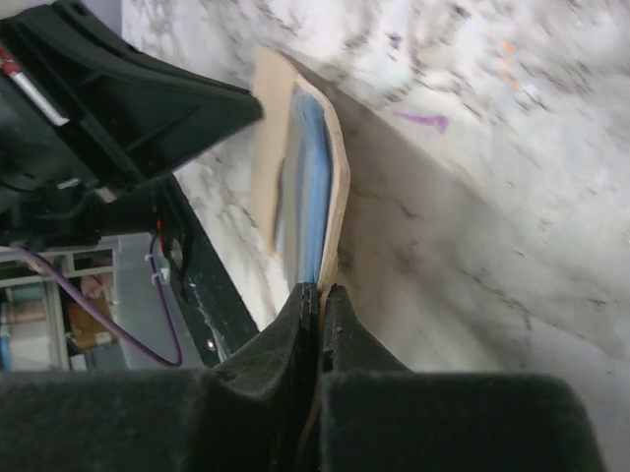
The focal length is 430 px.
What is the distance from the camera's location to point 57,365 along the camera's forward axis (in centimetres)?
220.1

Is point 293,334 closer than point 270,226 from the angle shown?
Yes

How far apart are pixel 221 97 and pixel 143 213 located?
0.262m

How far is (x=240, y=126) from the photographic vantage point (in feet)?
0.818

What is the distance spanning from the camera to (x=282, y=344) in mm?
90

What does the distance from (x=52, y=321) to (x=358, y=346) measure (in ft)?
8.990

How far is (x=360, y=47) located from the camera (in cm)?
17.9

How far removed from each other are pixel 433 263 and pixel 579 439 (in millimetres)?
133

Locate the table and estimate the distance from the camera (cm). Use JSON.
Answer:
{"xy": [511, 197], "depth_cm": 12.8}

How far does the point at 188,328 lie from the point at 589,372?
405mm

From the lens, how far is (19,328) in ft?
7.634

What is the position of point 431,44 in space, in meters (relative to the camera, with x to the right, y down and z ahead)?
(0.041, -0.067, 0.148)

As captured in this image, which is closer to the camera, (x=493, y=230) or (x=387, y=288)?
(x=493, y=230)

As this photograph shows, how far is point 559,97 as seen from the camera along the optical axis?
112 mm

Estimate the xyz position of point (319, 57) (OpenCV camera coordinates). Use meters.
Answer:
(0.002, -0.086, 0.205)

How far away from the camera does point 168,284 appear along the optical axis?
0.510 meters

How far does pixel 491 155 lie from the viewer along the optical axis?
0.132 m

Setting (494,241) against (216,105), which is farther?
(216,105)
